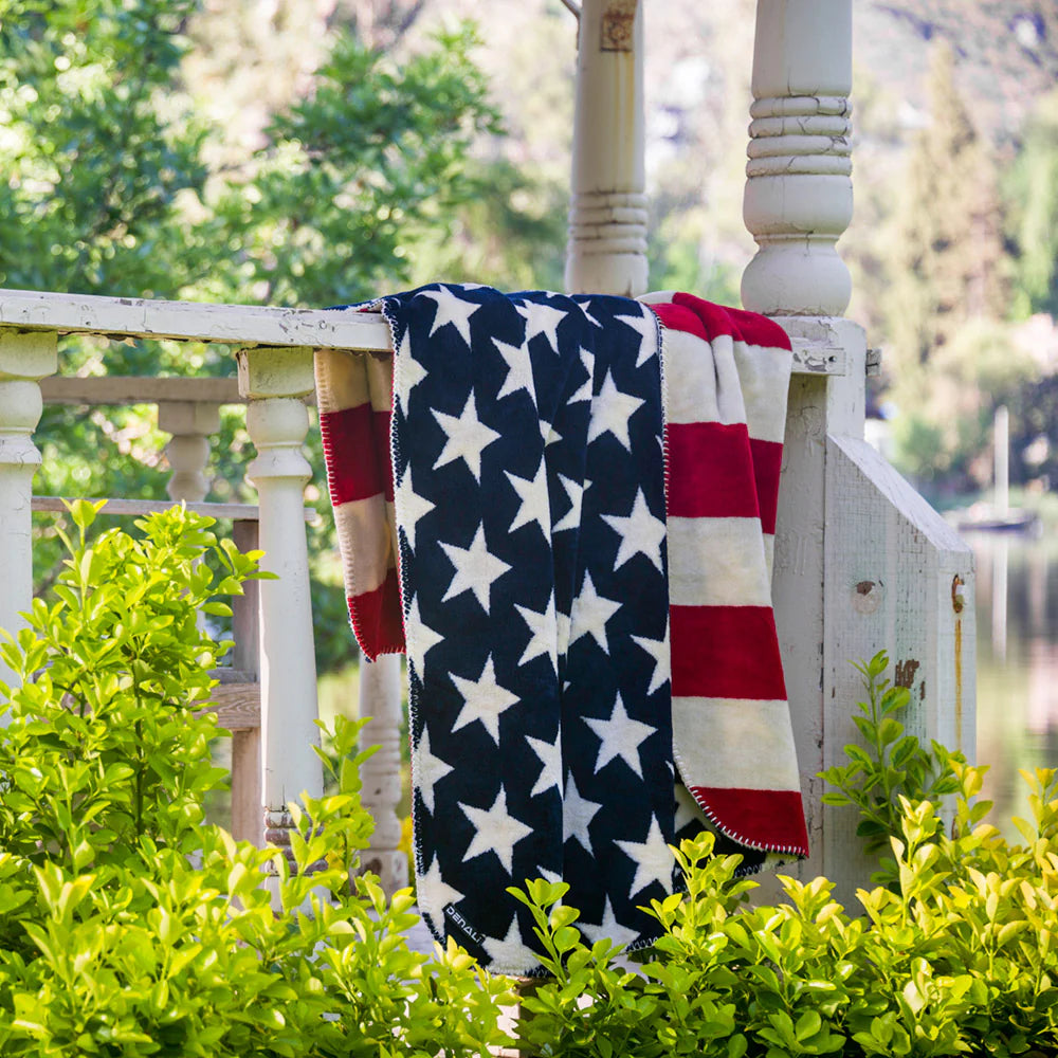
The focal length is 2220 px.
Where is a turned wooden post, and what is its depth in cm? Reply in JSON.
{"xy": [290, 588], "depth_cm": 277.3}
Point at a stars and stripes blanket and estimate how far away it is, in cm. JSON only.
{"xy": [570, 590], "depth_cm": 286.7}
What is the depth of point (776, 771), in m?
2.957
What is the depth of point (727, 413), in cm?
298.4
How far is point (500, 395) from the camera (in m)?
2.808
